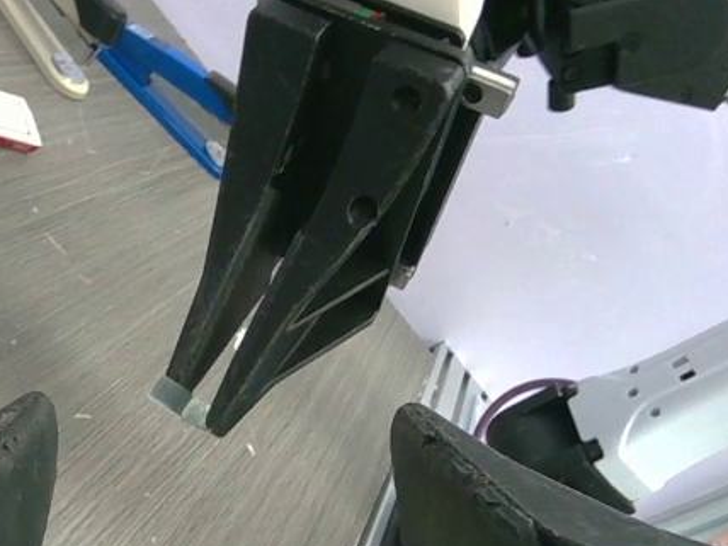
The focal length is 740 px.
The spot at pixel [380, 119] and the spot at pixel [159, 449]: how much farther off is the second one?
Roughly 175 mm
Is the spot at pixel [133, 412] located more distant from the camera compared to the spot at pixel [298, 352]? (yes/no)
Yes
In the actual world, the spot at pixel [159, 449] is how far from the spot at pixel [380, 119]?
Roughly 250 mm
Less than 400 mm between the lens and the spot at pixel [230, 7]? (yes/no)
No
distance from camera to the spot at pixel [642, 252]?
Roughly 748 mm
